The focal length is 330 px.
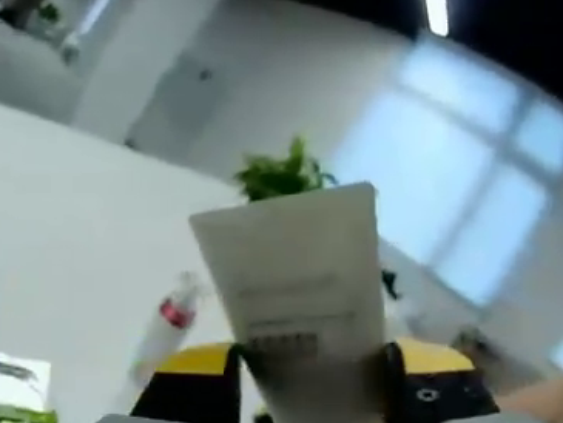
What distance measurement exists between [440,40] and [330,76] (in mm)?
1004

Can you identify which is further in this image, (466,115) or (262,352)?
(466,115)

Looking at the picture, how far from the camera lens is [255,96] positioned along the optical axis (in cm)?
285.7

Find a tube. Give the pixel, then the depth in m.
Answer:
(304, 318), 0.091 m

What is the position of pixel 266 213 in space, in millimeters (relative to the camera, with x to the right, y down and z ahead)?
(-4, 1, 89)

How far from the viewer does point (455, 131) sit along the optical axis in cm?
213.3

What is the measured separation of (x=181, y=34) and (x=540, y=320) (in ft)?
12.20

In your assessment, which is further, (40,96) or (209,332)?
(40,96)

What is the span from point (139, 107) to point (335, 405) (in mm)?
3156

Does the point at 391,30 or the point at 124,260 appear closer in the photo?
the point at 124,260

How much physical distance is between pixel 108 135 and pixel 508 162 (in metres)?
3.36

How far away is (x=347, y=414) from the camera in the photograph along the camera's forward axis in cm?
10.0

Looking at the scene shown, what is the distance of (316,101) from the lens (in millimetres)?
2616

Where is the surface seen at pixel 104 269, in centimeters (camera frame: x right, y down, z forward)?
(-30.9, 10.1, 50.4)

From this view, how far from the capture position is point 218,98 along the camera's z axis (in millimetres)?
3026

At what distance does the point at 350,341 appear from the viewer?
9.2 centimetres

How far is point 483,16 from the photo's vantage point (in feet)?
5.91

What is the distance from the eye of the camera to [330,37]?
263.5 cm
